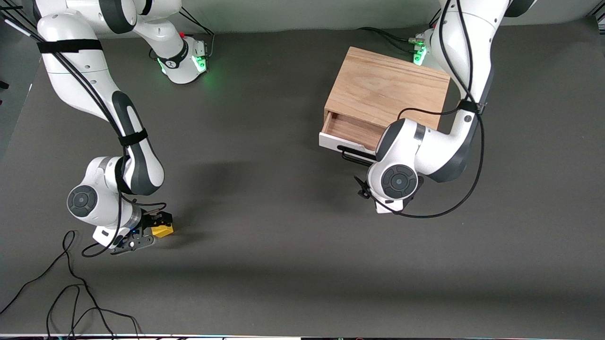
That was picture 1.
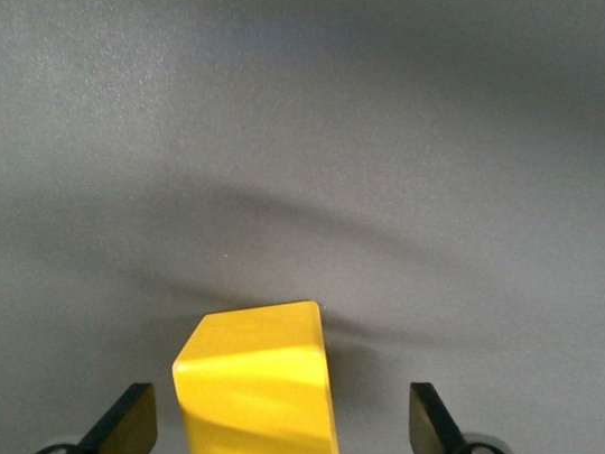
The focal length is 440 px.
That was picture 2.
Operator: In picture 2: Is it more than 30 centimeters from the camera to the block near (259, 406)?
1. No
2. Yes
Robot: 1
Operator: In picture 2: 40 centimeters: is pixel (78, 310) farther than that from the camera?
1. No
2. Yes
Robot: 1
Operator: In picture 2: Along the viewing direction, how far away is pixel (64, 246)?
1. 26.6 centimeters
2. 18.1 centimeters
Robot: 2
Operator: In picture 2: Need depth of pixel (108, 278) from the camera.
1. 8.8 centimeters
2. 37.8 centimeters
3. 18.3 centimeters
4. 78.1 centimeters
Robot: 3
